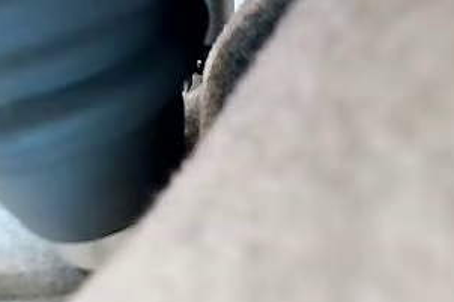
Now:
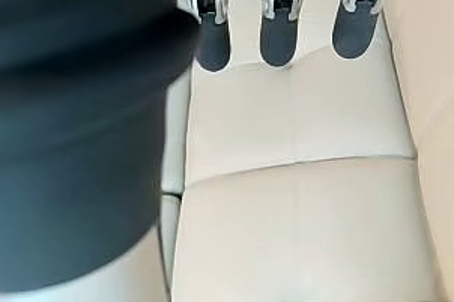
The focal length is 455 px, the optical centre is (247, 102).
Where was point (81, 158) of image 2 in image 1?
on the gripper
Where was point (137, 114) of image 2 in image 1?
on the gripper
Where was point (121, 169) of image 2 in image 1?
on the gripper
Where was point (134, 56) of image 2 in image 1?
on the gripper
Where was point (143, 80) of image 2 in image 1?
on the gripper
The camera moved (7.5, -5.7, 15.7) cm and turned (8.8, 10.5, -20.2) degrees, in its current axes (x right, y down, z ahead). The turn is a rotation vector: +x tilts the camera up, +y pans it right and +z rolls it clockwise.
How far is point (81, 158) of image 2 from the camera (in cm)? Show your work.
In image 1: it moves with the camera, so can't triangulate
Estimated depth ≈ 5.7 cm
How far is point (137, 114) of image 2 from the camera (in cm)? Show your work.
In image 1: it moves with the camera, so can't triangulate
Estimated depth ≈ 6.0 cm
